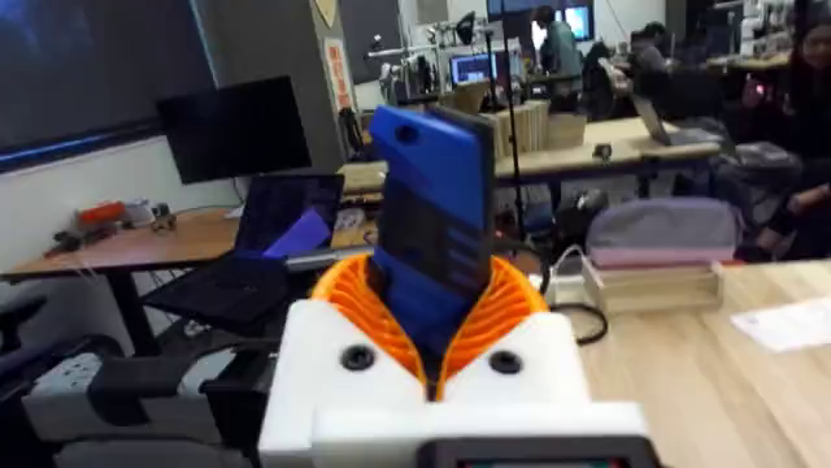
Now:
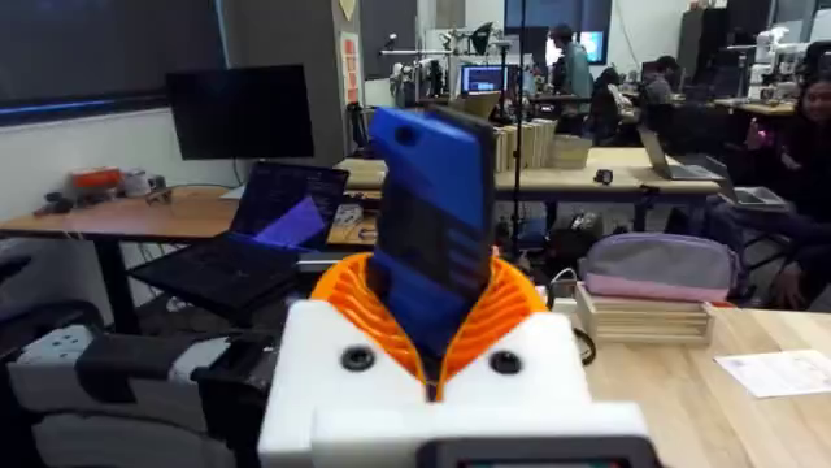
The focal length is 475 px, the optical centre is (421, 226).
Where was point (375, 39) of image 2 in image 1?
[360, 43]
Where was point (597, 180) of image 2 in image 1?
[597, 155]
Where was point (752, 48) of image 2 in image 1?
[739, 4]
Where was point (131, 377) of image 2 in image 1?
[142, 397]
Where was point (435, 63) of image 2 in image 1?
[422, 58]
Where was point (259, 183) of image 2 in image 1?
[258, 198]
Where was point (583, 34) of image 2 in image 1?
[568, 11]
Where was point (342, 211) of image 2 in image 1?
[344, 216]
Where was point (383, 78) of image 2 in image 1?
[372, 80]
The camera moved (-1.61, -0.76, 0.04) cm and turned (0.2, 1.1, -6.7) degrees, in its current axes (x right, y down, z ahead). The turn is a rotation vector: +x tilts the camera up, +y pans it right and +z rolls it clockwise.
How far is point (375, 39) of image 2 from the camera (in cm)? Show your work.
Same point in image 1: (360, 43)
Lens distortion: small
Corrected for the turn = (360, 43) rotated by (-0.2, -1.1, 6.7) degrees = (373, 38)
Disparity in x = 373 - 375 = -2 px, too small to triangulate
Depth: about 388.2 cm
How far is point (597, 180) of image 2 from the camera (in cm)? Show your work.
Same point in image 1: (597, 155)
Lens distortion: small
Corrected for the turn = (597, 155) rotated by (-0.2, -1.1, 6.7) degrees = (594, 178)
Disparity in x = 594 - 597 = -3 px, too small to triangulate
Depth: about 188.3 cm
